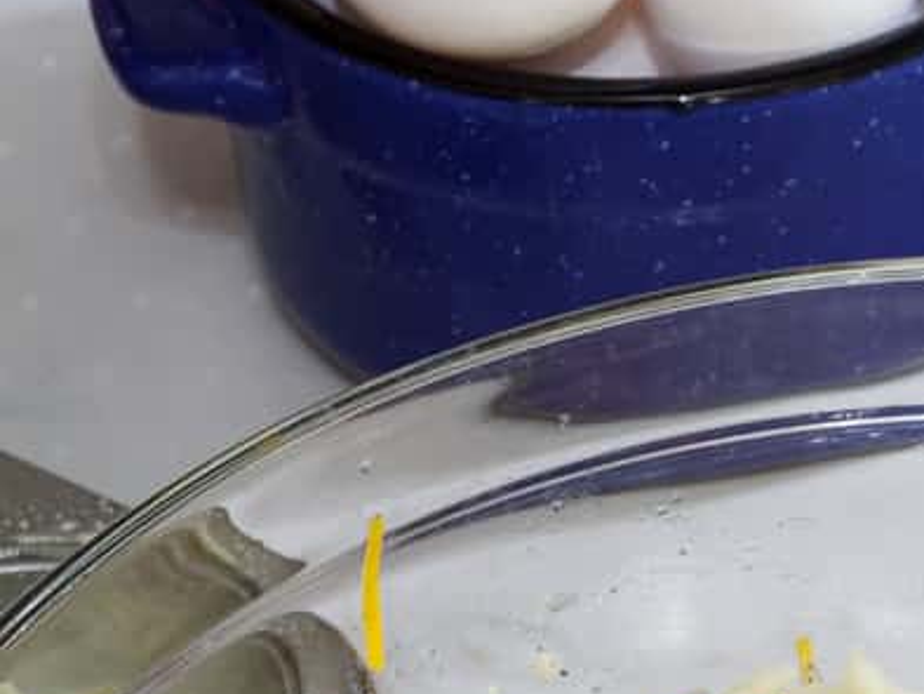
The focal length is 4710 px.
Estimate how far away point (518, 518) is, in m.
0.67
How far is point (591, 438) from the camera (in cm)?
67.1
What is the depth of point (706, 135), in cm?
72.0
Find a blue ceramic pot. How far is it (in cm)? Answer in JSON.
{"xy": [664, 163], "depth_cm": 72.3}
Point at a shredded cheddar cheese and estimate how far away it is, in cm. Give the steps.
Pixel: (375, 596)
Opposite edges: (375, 516), (375, 671)
Size in the image = 671 - 516 = 155 px
Physical size ≈ 2.2 cm
Depth = focal length × physical size / size in the image = 4710 × 2.2 / 155 = 66.9 cm
